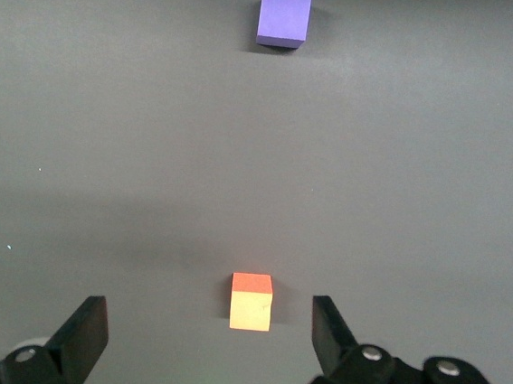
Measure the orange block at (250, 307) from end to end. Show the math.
Physical size ≈ 8.5 cm
Edge pixels: (248, 330), (253, 273)
Size in the image = √((253 − 248)² + (330 − 273)²) = 57 px
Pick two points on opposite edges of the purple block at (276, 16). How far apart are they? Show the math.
Physical size ≈ 6.3 cm
Edge pixels: (258, 14), (309, 20)
Size in the image = √((309 − 258)² + (20 − 14)²) = 51 px
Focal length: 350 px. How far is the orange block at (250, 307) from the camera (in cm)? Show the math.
Distance from the camera = focal length × physical size / size in the image = 350 × 8.5 / 57 = 52.2 cm
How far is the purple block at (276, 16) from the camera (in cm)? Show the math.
Distance from the camera = focal length × physical size / size in the image = 350 × 6.3 / 51 = 43.2 cm
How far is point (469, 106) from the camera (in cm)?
49.5
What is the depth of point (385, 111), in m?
0.504
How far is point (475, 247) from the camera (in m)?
0.539
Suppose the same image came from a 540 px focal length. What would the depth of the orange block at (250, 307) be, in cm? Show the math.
Distance from the camera = focal length × physical size / size in the image = 540 × 8.5 / 57 = 80.5 cm
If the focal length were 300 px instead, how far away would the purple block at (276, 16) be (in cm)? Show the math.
Distance from the camera = focal length × physical size / size in the image = 300 × 6.3 / 51 = 37.1 cm
